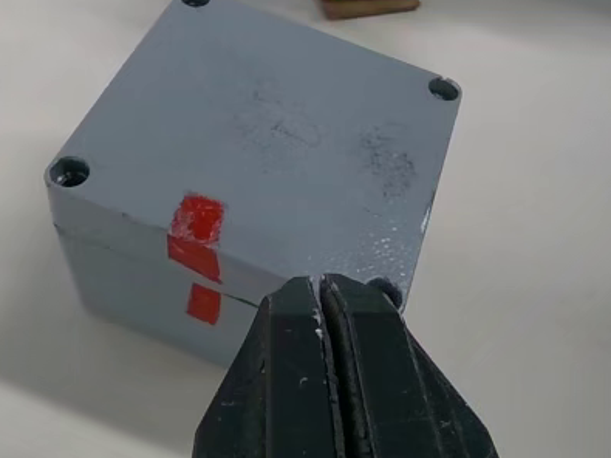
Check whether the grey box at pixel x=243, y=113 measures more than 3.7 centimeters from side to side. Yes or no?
yes
